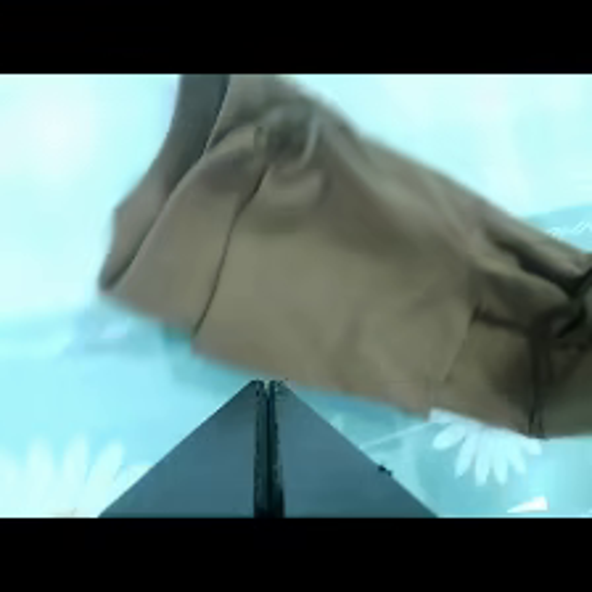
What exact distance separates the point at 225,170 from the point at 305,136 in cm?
6.0

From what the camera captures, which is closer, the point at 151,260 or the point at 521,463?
the point at 151,260

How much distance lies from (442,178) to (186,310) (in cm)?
21.5

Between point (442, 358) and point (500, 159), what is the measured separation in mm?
164

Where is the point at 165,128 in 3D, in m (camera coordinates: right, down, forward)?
(-0.066, -0.107, 0.381)

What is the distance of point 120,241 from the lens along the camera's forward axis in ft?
1.20

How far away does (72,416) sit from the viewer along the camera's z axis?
1.154ft

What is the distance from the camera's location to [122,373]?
1.195 ft

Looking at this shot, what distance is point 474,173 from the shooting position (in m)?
0.48

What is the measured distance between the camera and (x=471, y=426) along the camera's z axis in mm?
465

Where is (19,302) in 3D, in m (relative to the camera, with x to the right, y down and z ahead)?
(-0.139, -0.002, 0.344)

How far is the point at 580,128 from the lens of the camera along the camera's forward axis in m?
0.52

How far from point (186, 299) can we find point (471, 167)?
0.24 meters

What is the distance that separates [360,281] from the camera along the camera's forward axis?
1.401 ft

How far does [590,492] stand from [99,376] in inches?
15.72

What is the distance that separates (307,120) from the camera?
411mm

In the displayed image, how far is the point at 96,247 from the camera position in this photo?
362mm

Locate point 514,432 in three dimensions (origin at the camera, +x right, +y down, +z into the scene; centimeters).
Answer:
(18.0, 9.5, 48.0)

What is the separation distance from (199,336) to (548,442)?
11.61 inches

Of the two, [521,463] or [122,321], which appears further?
[521,463]
